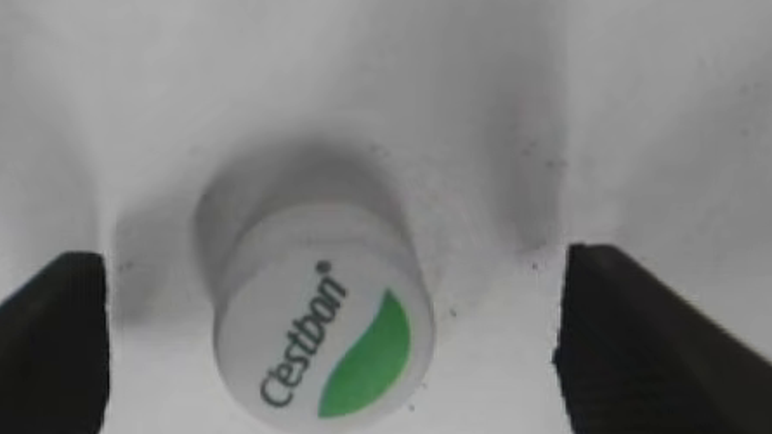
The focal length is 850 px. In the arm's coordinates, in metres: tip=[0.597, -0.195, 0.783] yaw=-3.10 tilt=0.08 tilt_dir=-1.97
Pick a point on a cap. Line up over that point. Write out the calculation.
Cap: at (314, 328)
Where the gripper would land: (341, 313)
Gap right in the picture ≈ -0.004 m
Gap up in the picture ≈ 0.002 m
Picture right, in the arm's axes = (cos(yaw), sin(yaw)) = (cos(-3.10), sin(-3.10)) = (-0.999, -0.042)
Picture up, in the arm's axes = (-sin(yaw), cos(yaw)) = (0.042, -0.999)
Move = gap right * picture right + gap up * picture up = -0.004 * (-0.999, -0.042) + 0.002 * (0.042, -0.999) = (0.004, -0.002) m
Goal = tip + move = (0.597, -0.195) + (0.004, -0.002) = (0.601, -0.197) m
Length of the move = sqrt(0.004^2 + (-0.002)^2) = 0.004 m
Lined up to begin with (within 0.02 m)? 0.004 < 0.02, so yes
